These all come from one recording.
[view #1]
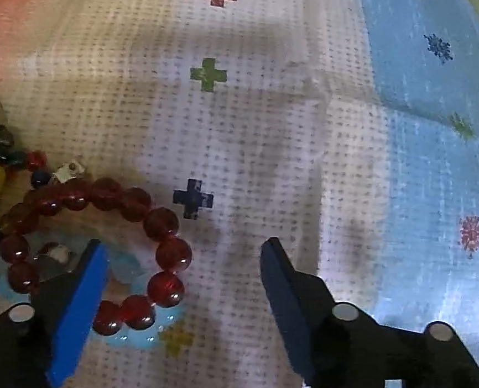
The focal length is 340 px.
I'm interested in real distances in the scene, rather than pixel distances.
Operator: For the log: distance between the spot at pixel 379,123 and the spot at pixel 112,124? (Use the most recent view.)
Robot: approx. 125 mm
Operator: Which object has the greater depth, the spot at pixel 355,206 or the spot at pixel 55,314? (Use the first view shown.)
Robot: the spot at pixel 355,206
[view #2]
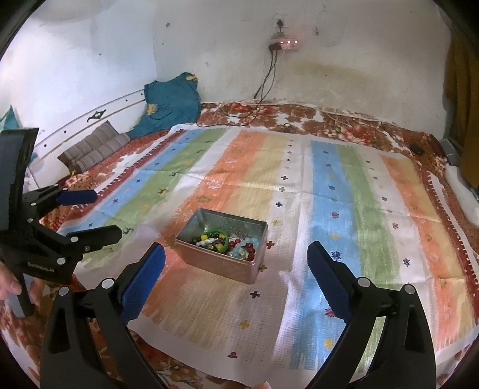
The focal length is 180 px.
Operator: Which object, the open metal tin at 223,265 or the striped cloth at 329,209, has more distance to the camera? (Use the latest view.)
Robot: the striped cloth
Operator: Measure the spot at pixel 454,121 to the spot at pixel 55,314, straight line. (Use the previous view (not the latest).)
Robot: approx. 201 mm
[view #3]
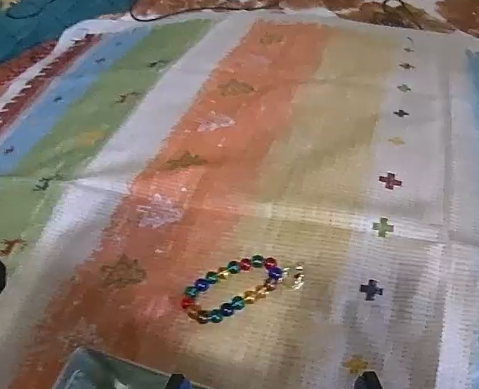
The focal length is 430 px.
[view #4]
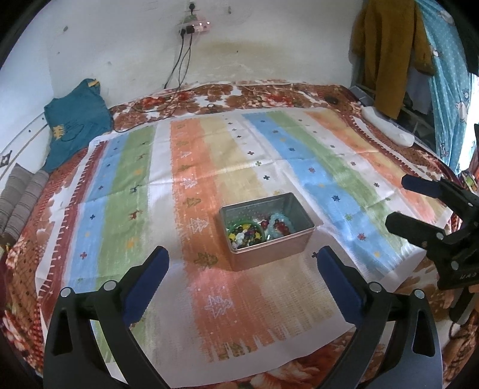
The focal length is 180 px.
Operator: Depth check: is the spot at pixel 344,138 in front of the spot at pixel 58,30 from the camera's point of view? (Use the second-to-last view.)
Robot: yes
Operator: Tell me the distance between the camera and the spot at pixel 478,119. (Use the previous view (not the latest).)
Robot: approx. 419 mm
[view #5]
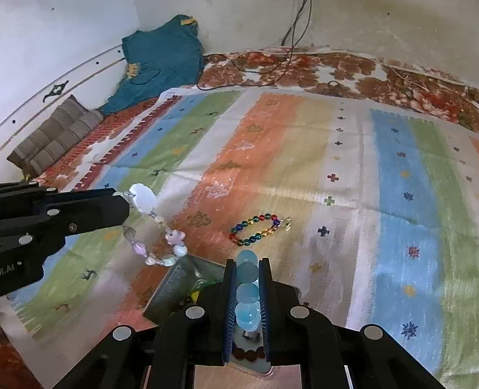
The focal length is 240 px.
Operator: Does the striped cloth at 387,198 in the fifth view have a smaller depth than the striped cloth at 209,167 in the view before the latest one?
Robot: yes
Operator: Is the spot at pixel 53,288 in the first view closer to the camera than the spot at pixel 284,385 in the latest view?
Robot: yes
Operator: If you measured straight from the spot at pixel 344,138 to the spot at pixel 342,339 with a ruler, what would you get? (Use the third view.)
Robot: approx. 215 mm
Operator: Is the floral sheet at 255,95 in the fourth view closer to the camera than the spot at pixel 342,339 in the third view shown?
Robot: no
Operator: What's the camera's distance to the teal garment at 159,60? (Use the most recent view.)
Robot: approx. 880 mm
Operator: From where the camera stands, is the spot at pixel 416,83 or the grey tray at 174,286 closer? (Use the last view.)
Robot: the grey tray at 174,286
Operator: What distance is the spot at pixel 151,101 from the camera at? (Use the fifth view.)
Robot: approx. 816 mm
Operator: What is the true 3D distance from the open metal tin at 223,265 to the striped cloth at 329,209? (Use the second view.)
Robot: approx. 292 mm
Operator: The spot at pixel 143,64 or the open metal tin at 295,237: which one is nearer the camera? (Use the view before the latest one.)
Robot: the open metal tin at 295,237
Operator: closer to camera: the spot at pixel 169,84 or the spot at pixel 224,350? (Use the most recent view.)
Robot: the spot at pixel 224,350
